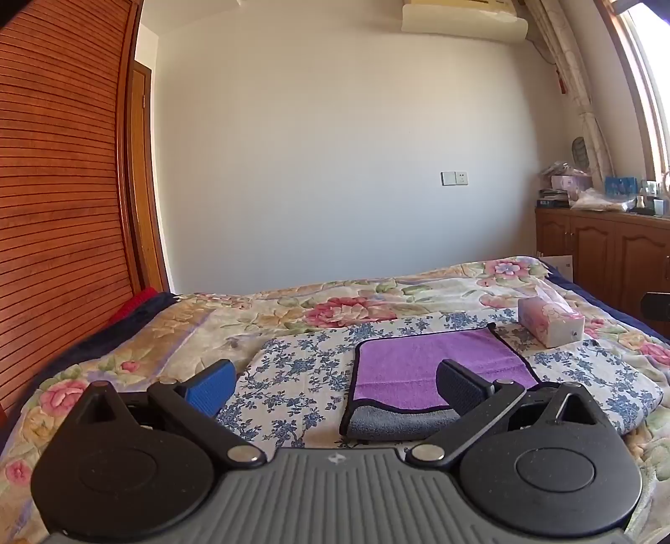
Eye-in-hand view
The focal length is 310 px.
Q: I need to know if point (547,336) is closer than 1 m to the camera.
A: yes
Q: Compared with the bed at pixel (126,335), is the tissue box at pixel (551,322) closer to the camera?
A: yes
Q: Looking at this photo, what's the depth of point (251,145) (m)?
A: 1.693 m
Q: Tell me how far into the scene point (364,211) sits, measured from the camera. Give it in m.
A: 1.784 m
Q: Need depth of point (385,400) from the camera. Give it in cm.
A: 40.9 cm
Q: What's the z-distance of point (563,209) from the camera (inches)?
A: 54.8 in
